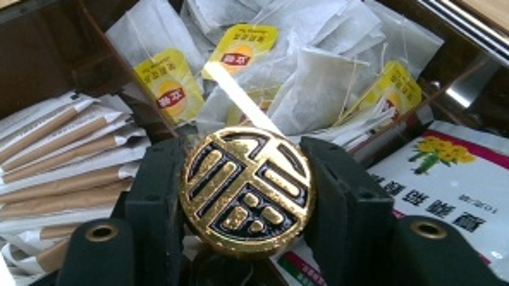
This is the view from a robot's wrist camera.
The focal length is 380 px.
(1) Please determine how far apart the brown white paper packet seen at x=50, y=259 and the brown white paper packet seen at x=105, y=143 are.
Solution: Roughly 4.9 cm.
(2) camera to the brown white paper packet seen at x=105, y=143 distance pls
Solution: Roughly 14.5 cm.
